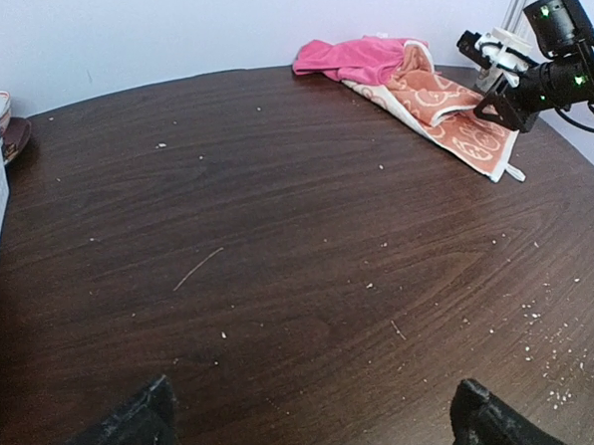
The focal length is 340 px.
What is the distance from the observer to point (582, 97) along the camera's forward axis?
0.852ft

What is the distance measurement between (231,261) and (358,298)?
10.6 centimetres

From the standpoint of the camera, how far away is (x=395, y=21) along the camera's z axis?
54.1cm

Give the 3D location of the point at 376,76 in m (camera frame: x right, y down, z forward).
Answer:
(0.120, -0.226, 0.474)

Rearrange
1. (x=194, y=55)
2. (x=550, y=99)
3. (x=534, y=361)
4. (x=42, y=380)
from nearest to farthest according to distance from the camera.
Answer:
(x=42, y=380), (x=534, y=361), (x=550, y=99), (x=194, y=55)

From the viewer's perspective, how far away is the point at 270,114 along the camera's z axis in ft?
1.373

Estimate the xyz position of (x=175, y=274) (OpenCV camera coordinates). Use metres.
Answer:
(-0.097, 0.041, 0.253)

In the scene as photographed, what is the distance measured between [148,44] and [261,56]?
18.6cm

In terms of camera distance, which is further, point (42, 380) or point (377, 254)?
point (377, 254)

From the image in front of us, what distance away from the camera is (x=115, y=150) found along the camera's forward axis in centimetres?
34.6

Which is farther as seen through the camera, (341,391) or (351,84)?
(351,84)

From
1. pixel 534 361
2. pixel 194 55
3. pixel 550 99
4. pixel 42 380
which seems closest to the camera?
pixel 42 380

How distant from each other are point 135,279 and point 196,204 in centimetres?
9.2

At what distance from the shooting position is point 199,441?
0.571 feet

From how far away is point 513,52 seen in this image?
34.3 cm

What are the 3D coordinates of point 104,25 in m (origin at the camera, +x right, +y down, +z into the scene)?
(-0.272, -0.276, 0.363)

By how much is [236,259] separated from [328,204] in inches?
4.15

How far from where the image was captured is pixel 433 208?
0.334 meters

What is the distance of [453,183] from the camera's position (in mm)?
368

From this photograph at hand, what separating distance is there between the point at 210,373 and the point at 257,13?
490 millimetres

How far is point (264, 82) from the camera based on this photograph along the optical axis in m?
0.482

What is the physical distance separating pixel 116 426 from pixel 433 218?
0.325 meters

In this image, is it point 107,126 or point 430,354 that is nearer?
point 430,354
